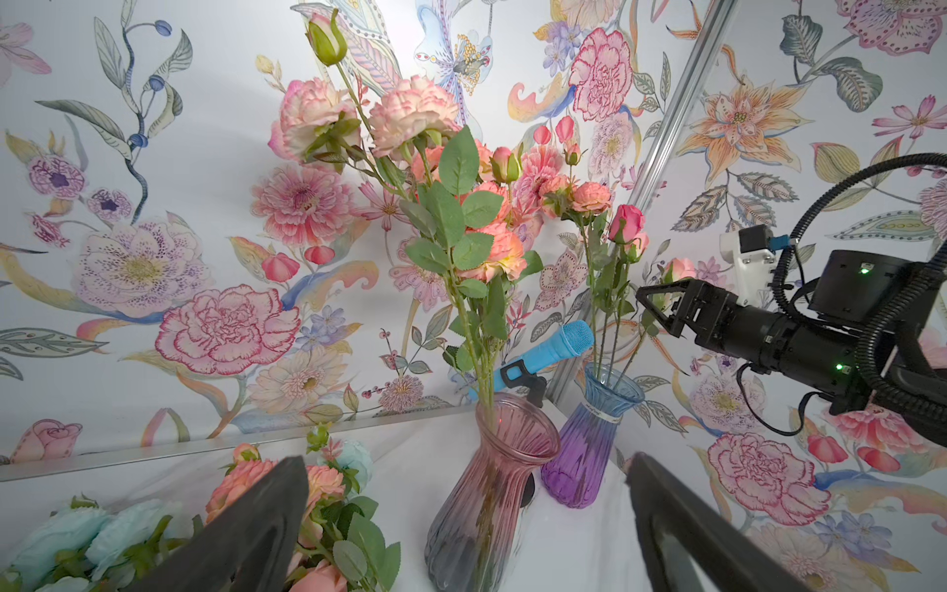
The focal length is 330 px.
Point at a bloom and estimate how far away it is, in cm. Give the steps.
Pixel: (143, 270)
Edge pixels: (122, 223), (153, 312)
Size in pixels = sqrt((153 - 122)^2 + (312 - 223)^2) = 94 px
Physical size ≈ 10.1 cm
Depth = focal length * physical size / size in pixels = 330 * 10.1 / 94 = 35.5 cm
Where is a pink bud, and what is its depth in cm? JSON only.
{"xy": [281, 268], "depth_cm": 45.5}
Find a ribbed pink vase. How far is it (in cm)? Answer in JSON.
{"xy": [471, 531], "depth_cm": 36.9}
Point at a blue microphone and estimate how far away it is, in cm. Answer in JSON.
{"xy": [570, 342], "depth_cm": 48.9}
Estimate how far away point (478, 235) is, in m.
0.29
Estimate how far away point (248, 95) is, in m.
0.37
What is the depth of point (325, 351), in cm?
53.5
